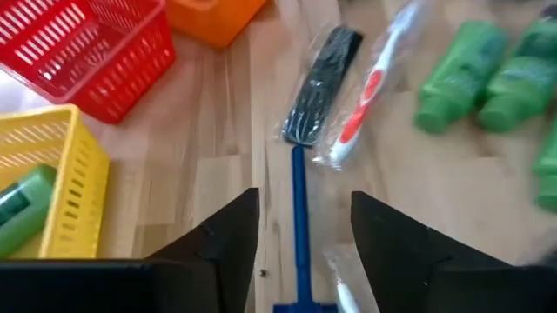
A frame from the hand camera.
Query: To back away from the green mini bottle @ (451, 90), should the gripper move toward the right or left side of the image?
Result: Left
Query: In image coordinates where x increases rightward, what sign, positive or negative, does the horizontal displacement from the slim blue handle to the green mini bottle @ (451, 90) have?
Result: Positive
